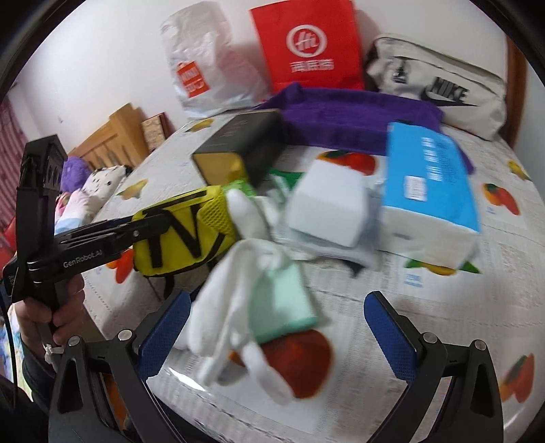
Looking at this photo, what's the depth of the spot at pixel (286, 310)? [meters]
roughly 0.151 m
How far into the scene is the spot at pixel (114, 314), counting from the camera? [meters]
roughly 0.180 m
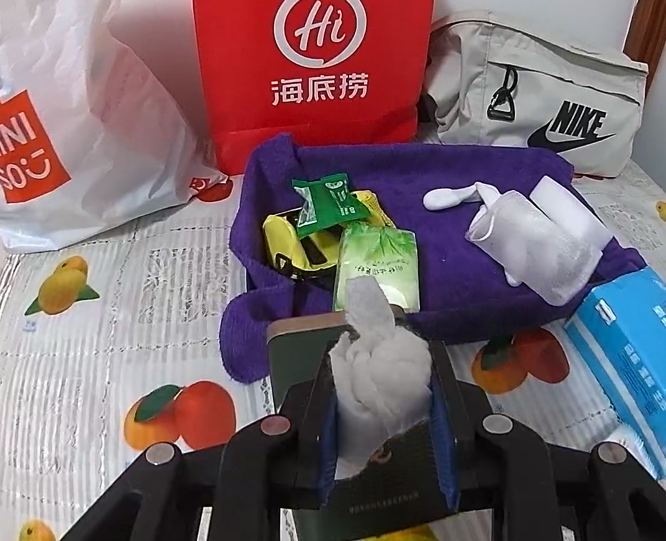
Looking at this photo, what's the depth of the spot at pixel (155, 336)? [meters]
roughly 0.265 m
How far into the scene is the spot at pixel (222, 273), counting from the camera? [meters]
roughly 0.307 m
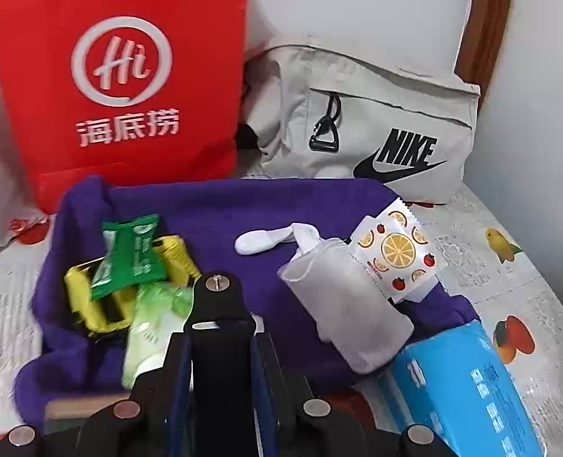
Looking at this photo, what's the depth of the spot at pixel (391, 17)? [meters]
roughly 0.457 m
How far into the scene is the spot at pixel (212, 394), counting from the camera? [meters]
roughly 0.102 m
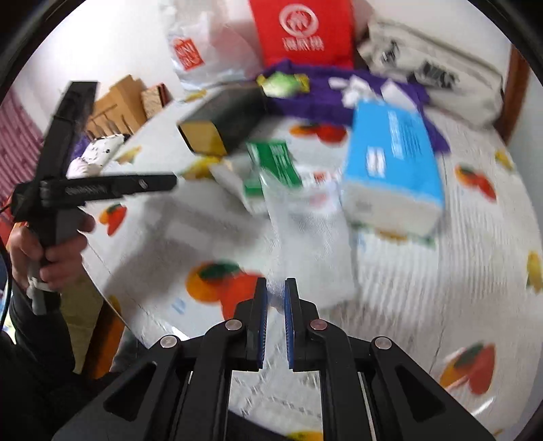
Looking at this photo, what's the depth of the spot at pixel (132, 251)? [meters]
roughly 0.214 m
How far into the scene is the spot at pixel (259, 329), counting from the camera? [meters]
roughly 0.076 m
